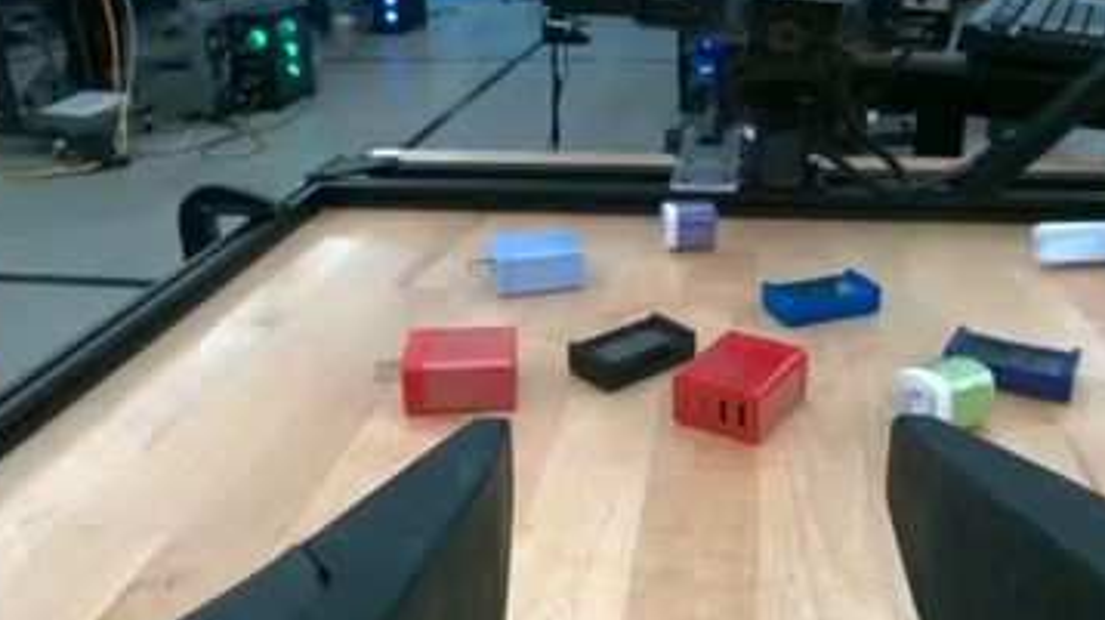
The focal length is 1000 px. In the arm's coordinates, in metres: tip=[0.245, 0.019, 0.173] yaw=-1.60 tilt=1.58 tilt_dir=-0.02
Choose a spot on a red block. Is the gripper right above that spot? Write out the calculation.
Red block: at (742, 384)
Where the gripper would land: below the image
Offset right in the image ≈ 0.048 m
Offset up in the image ≈ 0.322 m
Image right, in the arm's axes = (cos(yaw), sin(yaw)) = (cos(-1.60), sin(-1.60)) = (-0.029, -1.000)
Image up, in the arm's axes = (-sin(yaw), cos(yaw)) = (1.000, -0.029)
Move = offset right * image right + offset up * image up = 0.048 * (-0.029, -1.000) + 0.322 * (1.000, -0.029) = (0.321, -0.057) m
Target = tip + move = (0.245, 0.019) + (0.321, -0.057) = (0.566, -0.038) m
Distance to move = sqrt(0.321^2 + (-0.057)^2) = 0.326 m
Lined up (within 0.02 m)? 0.326 >= 0.02, so no
